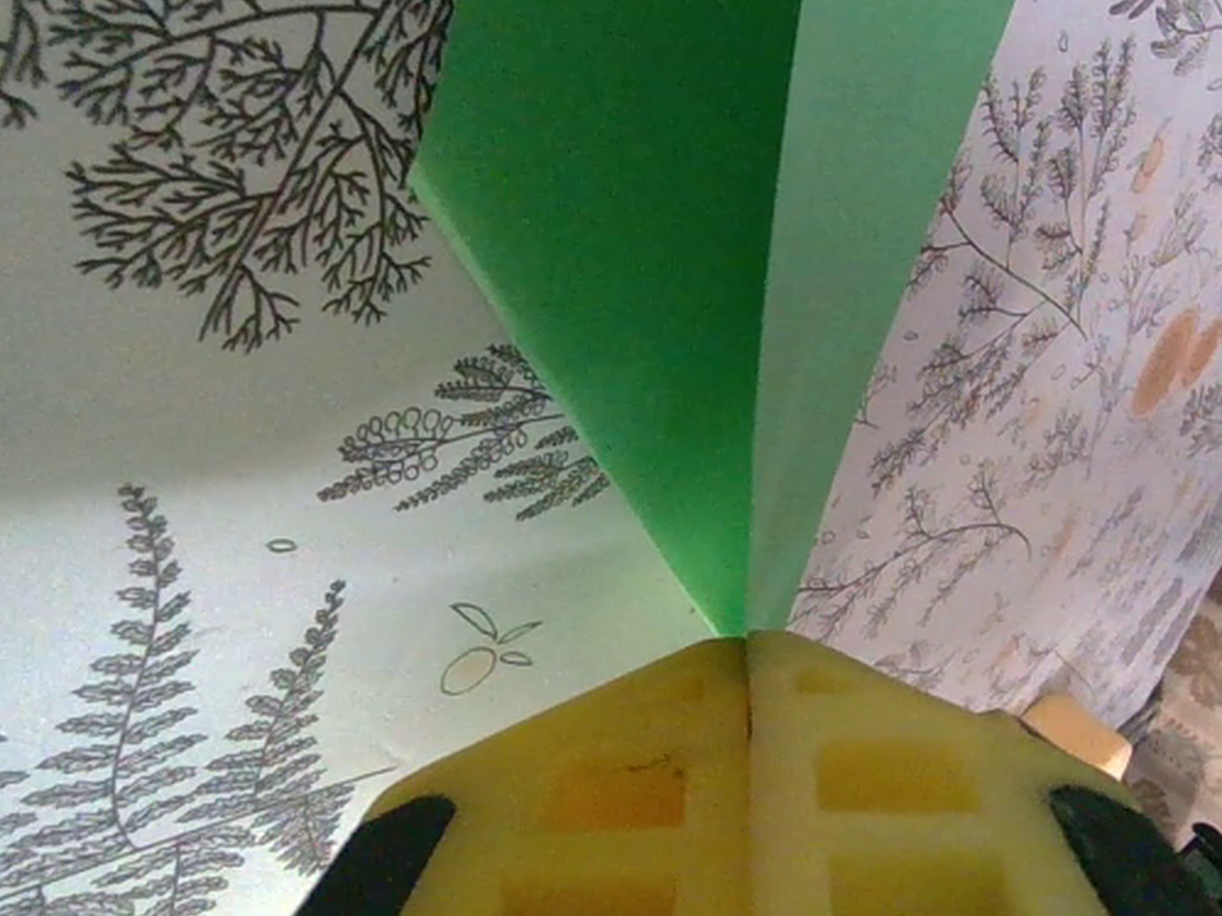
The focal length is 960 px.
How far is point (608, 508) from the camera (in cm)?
14.0
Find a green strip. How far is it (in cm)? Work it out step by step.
Pixel: (596, 167)
Edges: (423, 147), (773, 188)
Size in the image = √((773 - 423)² + (188 - 147)²) = 352 px
True size ≈ 3.5 cm
Depth = focal length × true size / size in the image = 960 × 3.5 / 352 = 9.5 cm
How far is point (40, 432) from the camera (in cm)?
8.0
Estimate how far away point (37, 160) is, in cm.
7.2
